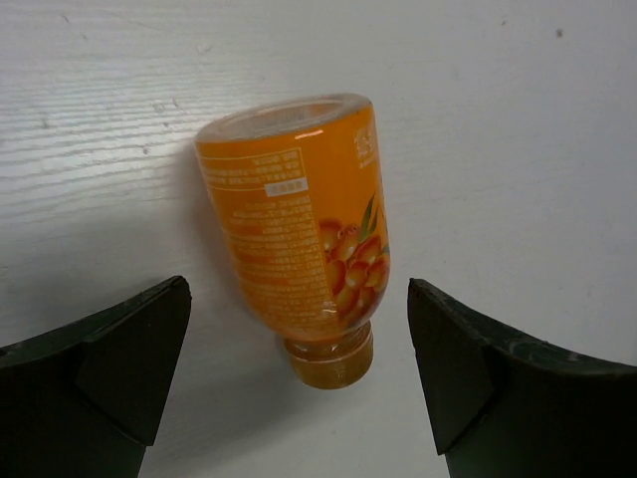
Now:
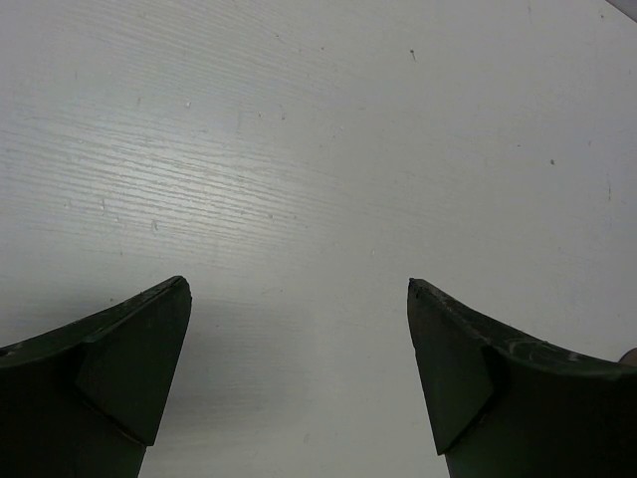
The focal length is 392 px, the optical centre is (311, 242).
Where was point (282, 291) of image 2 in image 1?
hidden
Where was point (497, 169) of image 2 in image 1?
[474, 77]
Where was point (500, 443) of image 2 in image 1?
on the gripper
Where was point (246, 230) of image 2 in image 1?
hidden
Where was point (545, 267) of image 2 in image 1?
[566, 197]
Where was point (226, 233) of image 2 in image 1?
hidden
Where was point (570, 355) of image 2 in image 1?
on the gripper
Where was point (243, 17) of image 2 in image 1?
out of view
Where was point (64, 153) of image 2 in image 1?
out of view
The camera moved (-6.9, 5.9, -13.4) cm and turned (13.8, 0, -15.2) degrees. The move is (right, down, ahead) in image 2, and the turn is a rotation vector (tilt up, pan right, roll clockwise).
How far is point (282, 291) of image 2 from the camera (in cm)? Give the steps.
Same point in image 1: hidden, so can't triangulate
Depth ≈ 28.6 cm
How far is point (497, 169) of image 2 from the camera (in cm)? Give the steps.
Same point in image 1: (474, 77)
Lens distortion: small
Without the rotation = (474, 77) rotated by (-13.8, 0, 15.2) degrees = (489, 223)
Disparity in y = 223 - 169 = 54 px
Pixels from centre = 223 - 242 = -19 px
Depth = (focal length × move down - pixels from centre × move ahead) / disparity = (392 × 5.9 - (-19) × (-13.4)) / 54 = (2312.8 - 254.6) / 54 = 2058.2 / 54 = 38.1 cm
